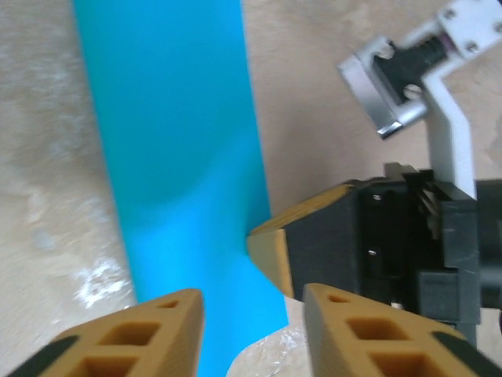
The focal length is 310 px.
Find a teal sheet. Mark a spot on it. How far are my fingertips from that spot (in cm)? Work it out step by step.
Where the fingertips would meet: pixel (250, 298), depth ≈ 9.4 cm
Teal sheet: pixel (166, 64), depth ≈ 14.8 cm
Ahead = object depth - fingertip depth = 14.8 - 9.4 = 5.4 cm
Right of the fingertips ≈ -4.0 cm
Down from the fingertips ≈ -9.3 cm
Distance = √(ahead² + right² + down²) = √(5.4² + (-4.0)² + (-9.3)²) = 11.5 cm
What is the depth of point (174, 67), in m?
0.149
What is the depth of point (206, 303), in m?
0.169
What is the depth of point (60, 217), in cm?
13.3
